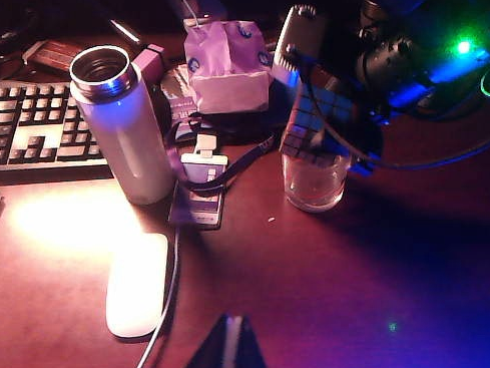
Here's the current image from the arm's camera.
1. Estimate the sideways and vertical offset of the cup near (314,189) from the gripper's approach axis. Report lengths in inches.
1.9 inches to the right, 8.5 inches down
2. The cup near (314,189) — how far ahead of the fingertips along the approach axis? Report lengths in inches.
approximately 14.0 inches
